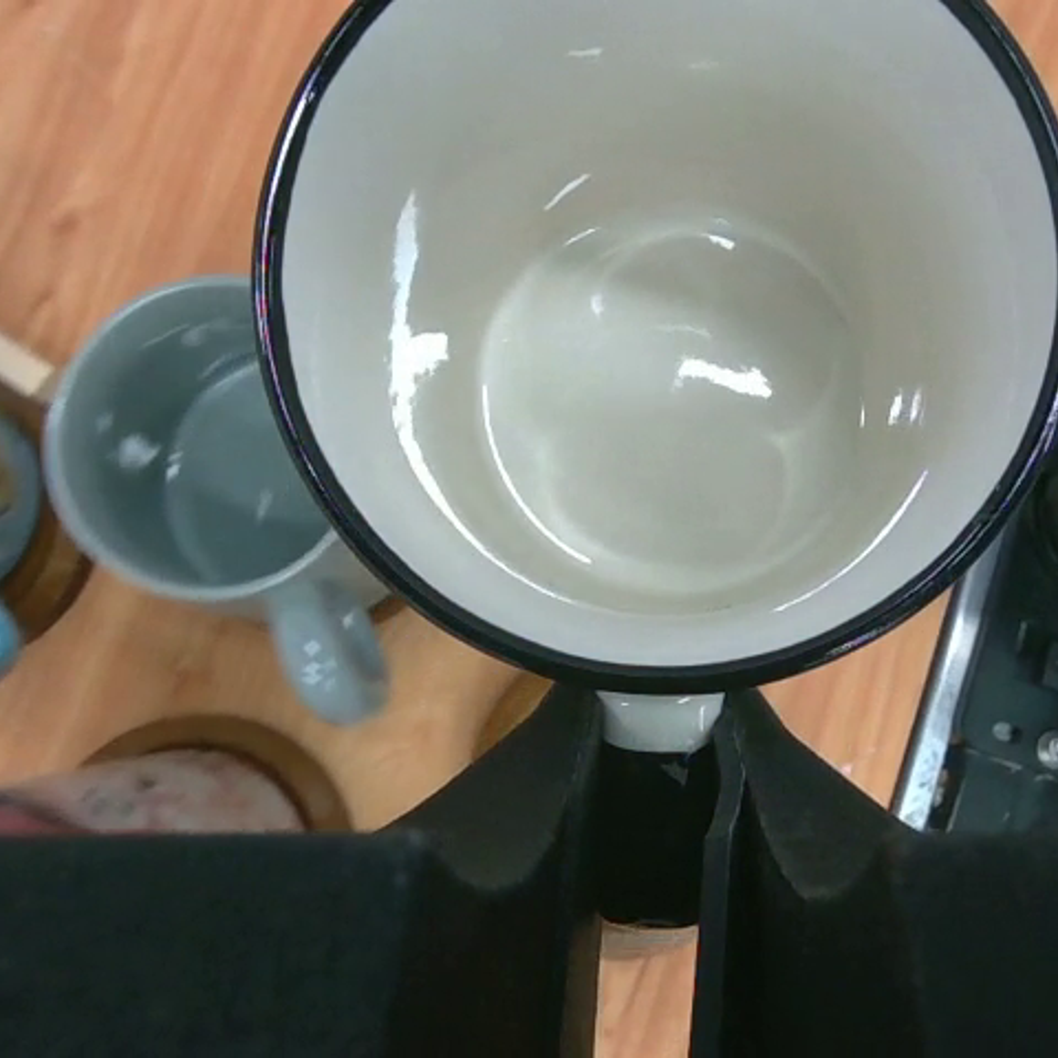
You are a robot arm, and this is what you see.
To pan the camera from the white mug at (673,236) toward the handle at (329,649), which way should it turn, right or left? left
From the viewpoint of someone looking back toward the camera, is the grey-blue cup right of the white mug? yes
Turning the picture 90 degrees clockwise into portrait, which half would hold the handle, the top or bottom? top
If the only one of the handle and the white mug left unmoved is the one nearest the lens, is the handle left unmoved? no
